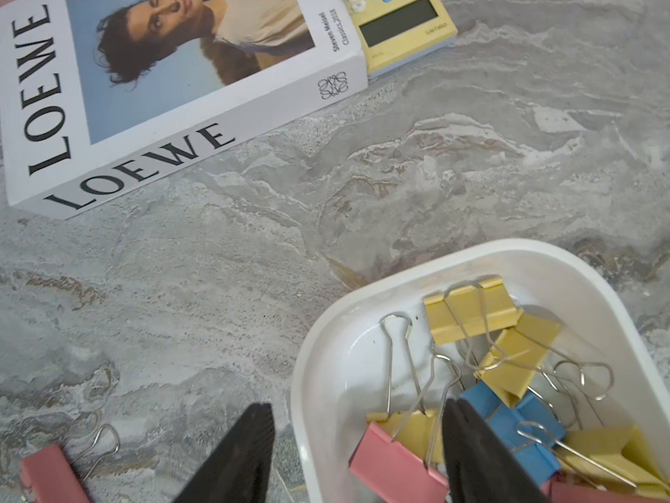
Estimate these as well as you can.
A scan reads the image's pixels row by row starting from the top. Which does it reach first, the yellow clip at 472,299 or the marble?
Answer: the marble
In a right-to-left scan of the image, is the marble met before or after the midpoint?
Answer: before
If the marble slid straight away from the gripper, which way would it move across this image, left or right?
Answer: right
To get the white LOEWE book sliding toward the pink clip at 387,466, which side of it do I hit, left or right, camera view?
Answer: left
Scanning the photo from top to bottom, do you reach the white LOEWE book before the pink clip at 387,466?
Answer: yes
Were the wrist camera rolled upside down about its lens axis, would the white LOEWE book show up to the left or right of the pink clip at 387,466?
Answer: right
